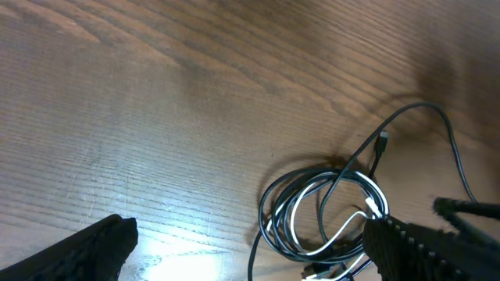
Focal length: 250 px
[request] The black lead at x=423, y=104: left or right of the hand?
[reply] right
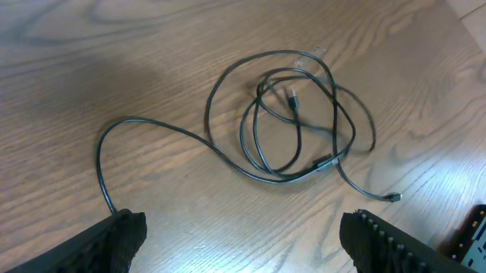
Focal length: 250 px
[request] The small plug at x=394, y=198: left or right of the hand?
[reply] right
